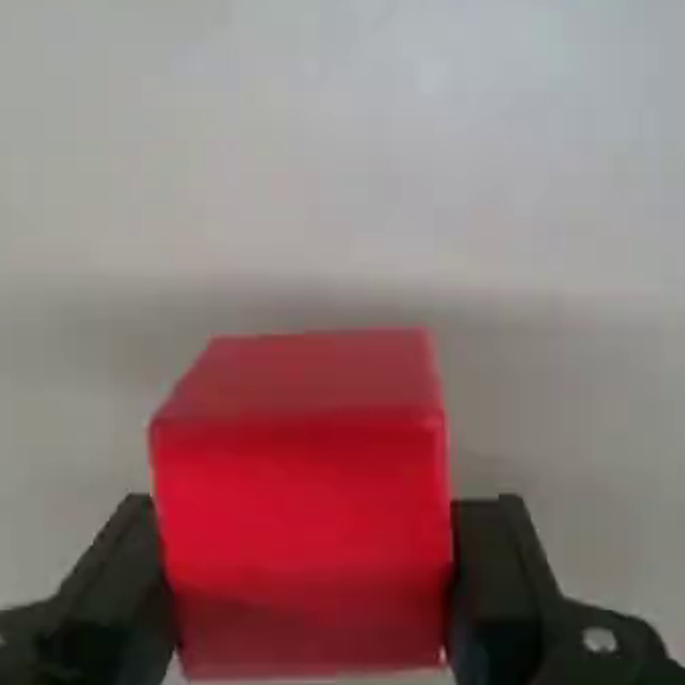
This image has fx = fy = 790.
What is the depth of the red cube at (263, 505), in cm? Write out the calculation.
Real size ≈ 4.3 cm
Edges: (159, 511), (449, 497)
Size in pixels = √((449 − 159)² + (511 − 497)²) = 290 px
Distance from the camera = focal length × real size / size in pixels = 790 × 4.3 / 290 = 11.7 cm
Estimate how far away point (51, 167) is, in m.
0.227
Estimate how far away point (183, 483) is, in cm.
11.5
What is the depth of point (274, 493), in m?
0.115
